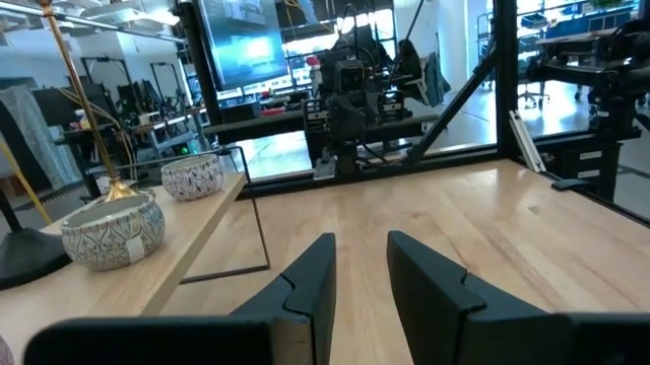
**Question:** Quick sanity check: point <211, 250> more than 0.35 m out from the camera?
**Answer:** Yes.

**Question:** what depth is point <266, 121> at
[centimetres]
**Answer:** 108.2 cm.

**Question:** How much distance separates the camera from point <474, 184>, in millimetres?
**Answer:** 631 mm.

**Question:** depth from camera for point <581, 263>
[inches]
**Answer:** 14.3 in.

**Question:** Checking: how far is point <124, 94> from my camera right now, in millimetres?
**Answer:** 4593 mm.

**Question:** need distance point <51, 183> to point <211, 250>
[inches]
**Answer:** 194.0 in.

